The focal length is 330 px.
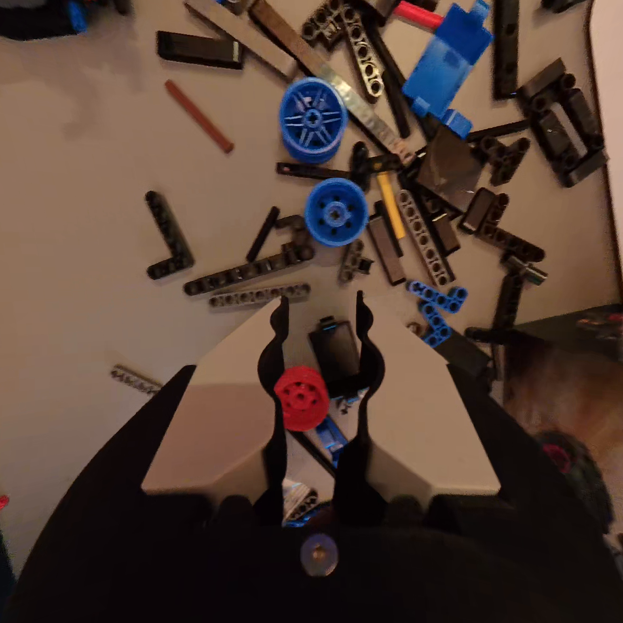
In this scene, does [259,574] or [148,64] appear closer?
[259,574]

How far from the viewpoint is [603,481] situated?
4.85 inches

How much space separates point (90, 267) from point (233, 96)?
11.3 cm

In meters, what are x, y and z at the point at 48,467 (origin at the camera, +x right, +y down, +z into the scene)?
(-0.156, 0.093, 0.194)

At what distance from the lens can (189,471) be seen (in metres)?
0.06

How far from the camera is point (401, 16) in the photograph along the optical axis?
0.16 meters

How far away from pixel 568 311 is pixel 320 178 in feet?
0.53

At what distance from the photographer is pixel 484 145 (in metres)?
0.17

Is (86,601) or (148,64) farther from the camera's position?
(148,64)

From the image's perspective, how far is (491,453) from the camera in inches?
2.60

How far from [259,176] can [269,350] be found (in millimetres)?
110

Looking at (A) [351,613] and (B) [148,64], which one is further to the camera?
(B) [148,64]

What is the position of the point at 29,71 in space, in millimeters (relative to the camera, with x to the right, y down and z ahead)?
(-131, -111, 164)

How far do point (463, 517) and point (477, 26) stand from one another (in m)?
0.19

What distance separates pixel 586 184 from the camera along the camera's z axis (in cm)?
17.4

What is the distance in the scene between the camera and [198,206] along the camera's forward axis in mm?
174

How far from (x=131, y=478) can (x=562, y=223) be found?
222mm

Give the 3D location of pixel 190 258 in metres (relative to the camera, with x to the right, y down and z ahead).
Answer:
(-0.063, -0.027, 0.173)

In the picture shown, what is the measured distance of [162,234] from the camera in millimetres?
168

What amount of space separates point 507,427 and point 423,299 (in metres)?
0.12

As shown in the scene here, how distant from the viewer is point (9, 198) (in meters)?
0.17
